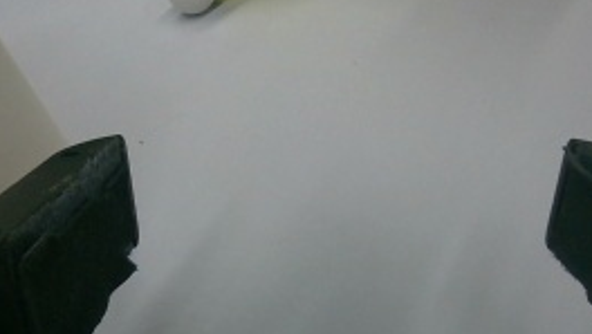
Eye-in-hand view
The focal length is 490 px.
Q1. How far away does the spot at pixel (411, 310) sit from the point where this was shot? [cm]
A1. 14 cm

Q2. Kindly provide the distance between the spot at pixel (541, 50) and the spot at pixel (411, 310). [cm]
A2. 14 cm

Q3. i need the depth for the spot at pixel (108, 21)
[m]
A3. 0.29 m

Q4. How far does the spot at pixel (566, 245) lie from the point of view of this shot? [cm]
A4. 9 cm

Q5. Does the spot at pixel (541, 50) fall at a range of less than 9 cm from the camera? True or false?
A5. False

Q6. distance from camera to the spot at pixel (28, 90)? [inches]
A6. 5 in

